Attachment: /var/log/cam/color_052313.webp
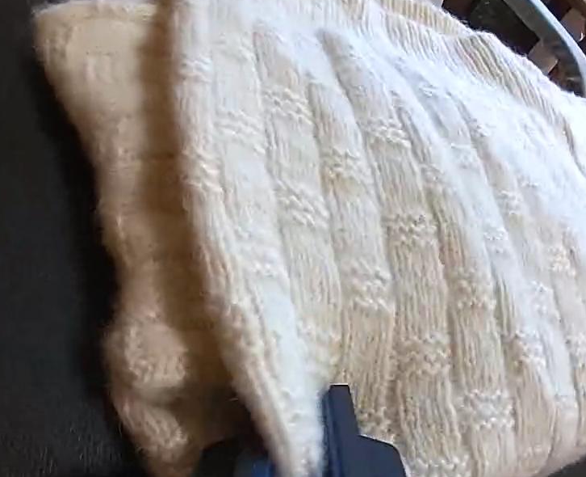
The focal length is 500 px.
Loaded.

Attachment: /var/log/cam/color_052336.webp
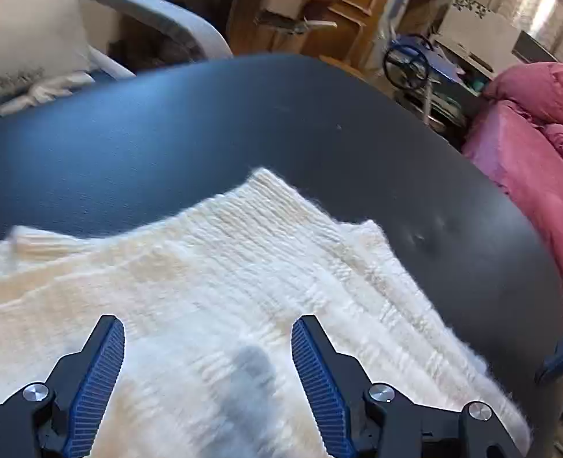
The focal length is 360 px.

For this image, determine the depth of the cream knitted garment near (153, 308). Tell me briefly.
Depth: 15 centimeters.
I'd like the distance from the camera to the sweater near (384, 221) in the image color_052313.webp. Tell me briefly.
Approximately 14 centimeters.
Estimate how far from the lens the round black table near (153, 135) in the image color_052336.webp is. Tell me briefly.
Around 25 centimeters.
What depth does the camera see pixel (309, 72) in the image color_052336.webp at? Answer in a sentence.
It's 44 centimeters away.
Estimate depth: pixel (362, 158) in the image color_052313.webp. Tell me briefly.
Looks like 15 centimeters.
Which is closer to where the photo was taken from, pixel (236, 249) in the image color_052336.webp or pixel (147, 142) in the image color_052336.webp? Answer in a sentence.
Pixel (236, 249) in the image color_052336.webp is nearer the lens.
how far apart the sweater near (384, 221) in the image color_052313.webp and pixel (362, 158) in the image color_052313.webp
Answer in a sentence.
That's roughly 2 centimeters.
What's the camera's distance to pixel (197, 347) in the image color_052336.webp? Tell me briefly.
Depth: 14 centimeters.
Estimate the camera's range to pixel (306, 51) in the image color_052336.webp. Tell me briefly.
119 centimeters from the camera.
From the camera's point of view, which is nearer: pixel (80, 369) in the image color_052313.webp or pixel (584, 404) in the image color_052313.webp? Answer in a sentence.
Pixel (80, 369) in the image color_052313.webp is nearer the lens.
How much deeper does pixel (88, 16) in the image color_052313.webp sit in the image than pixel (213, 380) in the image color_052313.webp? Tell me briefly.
Approximately 4 centimeters.
